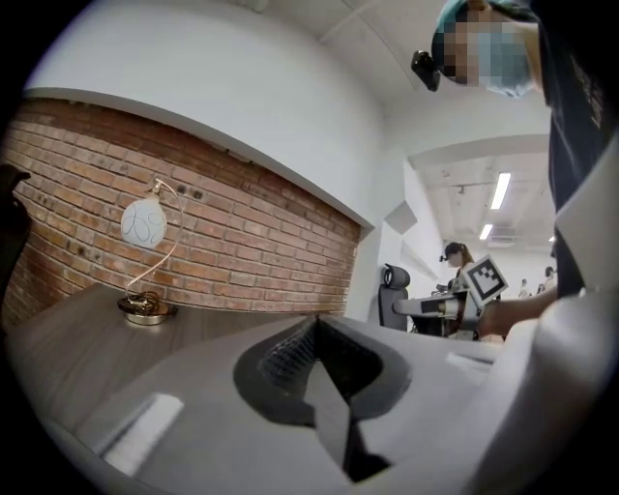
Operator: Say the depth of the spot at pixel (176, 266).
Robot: 44.1cm
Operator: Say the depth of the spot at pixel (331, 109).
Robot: 74.8cm
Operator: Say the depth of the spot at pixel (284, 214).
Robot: 73.0cm
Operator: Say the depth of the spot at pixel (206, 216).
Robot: 51.1cm
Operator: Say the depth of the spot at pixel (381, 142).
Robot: 117.7cm
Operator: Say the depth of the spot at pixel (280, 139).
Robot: 55.2cm
